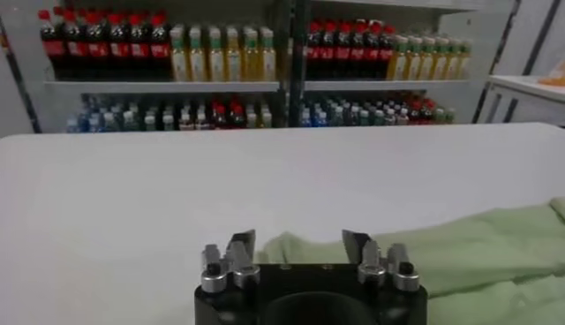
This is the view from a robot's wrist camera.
What is the true 3D distance from point (103, 136) to point (460, 121), in m? 1.669 m
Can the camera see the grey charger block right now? no
Can you see a green shirt? yes
